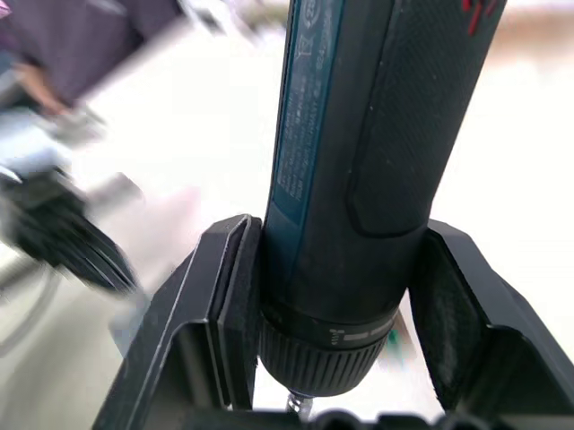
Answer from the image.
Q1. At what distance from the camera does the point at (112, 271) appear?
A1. 24.3 cm

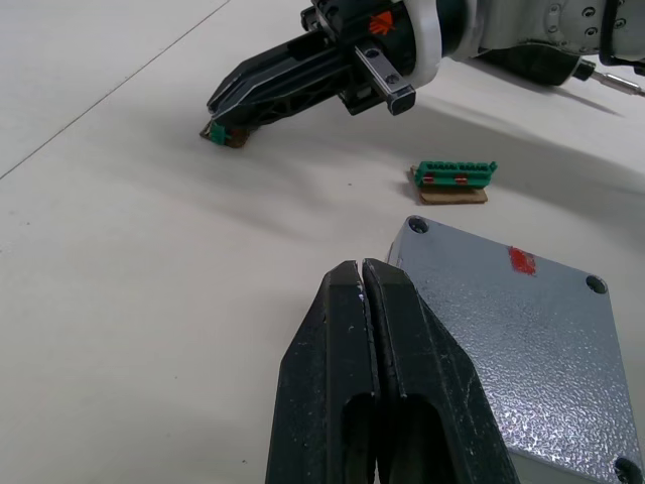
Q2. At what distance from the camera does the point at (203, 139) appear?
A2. 24.1 cm

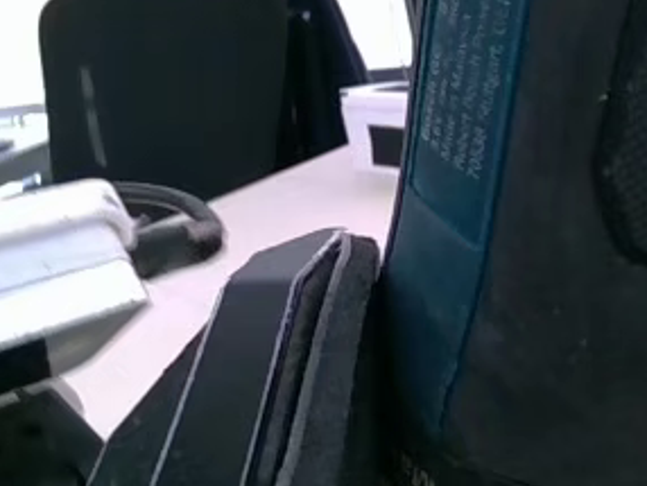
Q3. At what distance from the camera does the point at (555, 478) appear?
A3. 7.5 cm

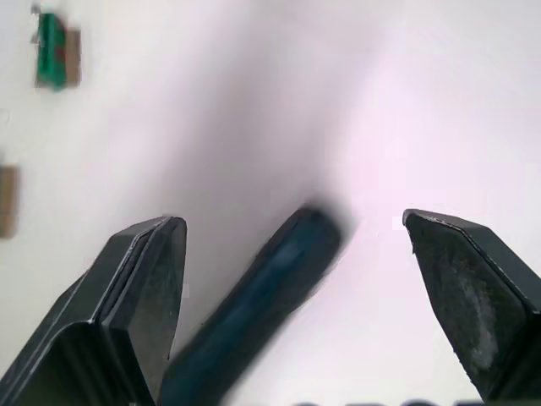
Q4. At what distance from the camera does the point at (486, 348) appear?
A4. 6.7 cm

